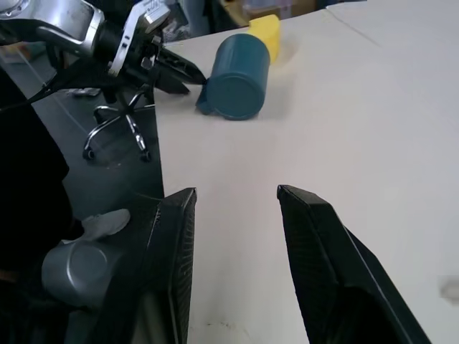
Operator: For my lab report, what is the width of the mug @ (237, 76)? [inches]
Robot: 2.8 inches
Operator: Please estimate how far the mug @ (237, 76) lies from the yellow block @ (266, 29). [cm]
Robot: 17.5 centimeters
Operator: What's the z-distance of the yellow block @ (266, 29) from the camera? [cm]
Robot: 44.9 centimeters
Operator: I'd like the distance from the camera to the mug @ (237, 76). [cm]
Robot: 32.8 centimeters
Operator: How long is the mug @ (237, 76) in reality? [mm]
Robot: 116 millimeters
